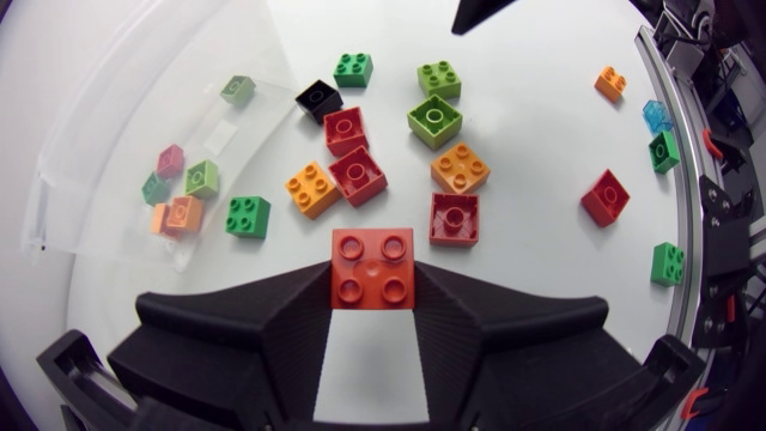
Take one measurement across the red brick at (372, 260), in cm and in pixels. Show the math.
Physical size ~ 3.1 cm
Edges: (372, 229), (372, 309)
Size in the image = 309 - 229 = 80 px
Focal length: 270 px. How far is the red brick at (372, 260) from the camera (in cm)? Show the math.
Distance = focal length * physical size / size in the image = 270 * 3.1 / 80 = 10.5 cm
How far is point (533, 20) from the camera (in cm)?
25.7
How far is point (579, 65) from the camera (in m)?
0.22
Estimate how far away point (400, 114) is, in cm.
23.4
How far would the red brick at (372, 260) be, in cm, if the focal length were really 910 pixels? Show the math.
Distance = focal length * physical size / size in the image = 910 * 3.1 / 80 = 35.3 cm
